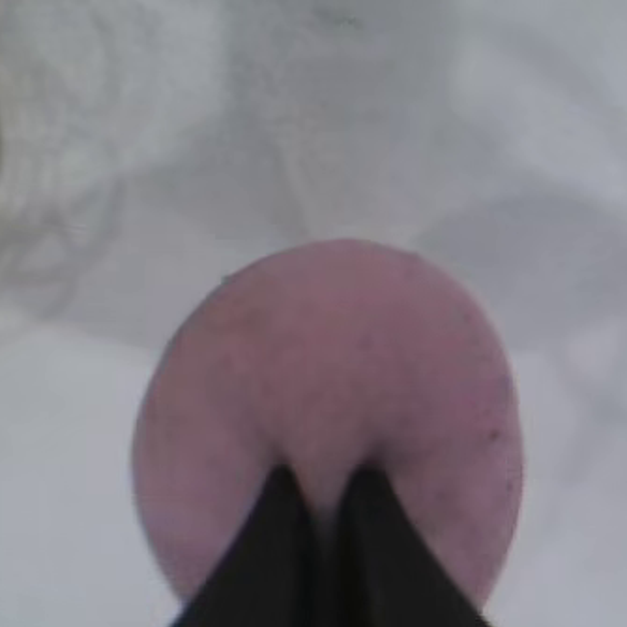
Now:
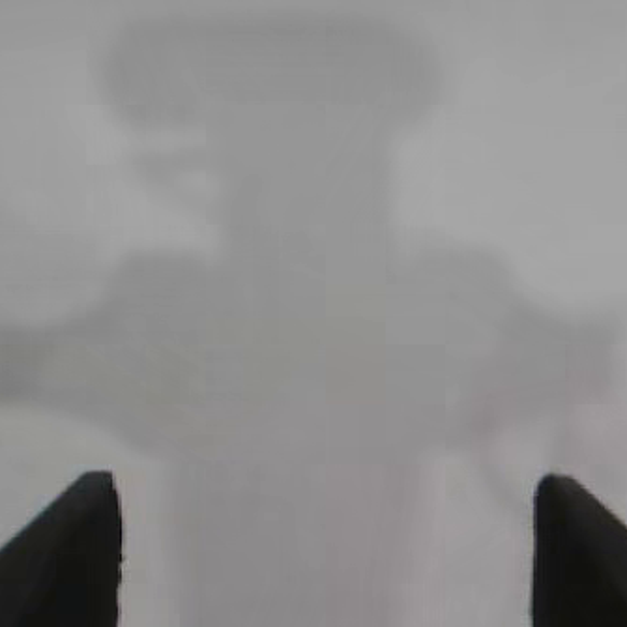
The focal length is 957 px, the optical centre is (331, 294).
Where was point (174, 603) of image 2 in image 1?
[616, 216]
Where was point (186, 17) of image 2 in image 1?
out of view
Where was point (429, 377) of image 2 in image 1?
out of view
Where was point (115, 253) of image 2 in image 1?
out of view
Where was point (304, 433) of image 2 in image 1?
out of view
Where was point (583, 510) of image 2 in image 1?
on the gripper
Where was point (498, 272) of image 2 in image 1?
out of view
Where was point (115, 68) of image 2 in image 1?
out of view
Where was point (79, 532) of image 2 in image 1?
on the gripper
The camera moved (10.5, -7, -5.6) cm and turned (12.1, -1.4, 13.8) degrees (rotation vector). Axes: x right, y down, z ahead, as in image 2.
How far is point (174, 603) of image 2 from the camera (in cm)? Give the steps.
In image 1: (616, 216)
Lens distortion: small
With the camera's turn undone = (616, 216) rotated by (-12.1, 1.4, -13.8) degrees = (638, 348)
Disparity in x = 638 − 174 = 464 px
Pixels from centre = 638 − 331 = 307 px
Depth = (focal length × move right − pixels from centre × move ahead) / disparity = (957 × 10.5 − 307 × (-5.6)) / 464 = (10048.5 − (-1719.2)) / 464 = 11767.7 / 464 = 25.4 cm
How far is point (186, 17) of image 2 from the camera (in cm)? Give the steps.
In image 1: out of view, so can't triangulate
Depth by eye ≈ 24.0 cm
